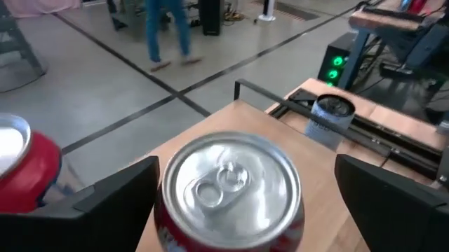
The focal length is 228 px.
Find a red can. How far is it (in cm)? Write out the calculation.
Location: (231, 189)
Edges: (158, 192), (300, 192)
Apparent size = 300 - 158 = 142 px
Actual size: about 5.8 cm
Depth = focal length * actual size / apparent size = 228 * 5.8 / 142 = 9.3 cm
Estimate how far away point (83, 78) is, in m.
2.295
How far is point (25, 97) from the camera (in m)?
2.036
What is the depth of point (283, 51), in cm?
293.0
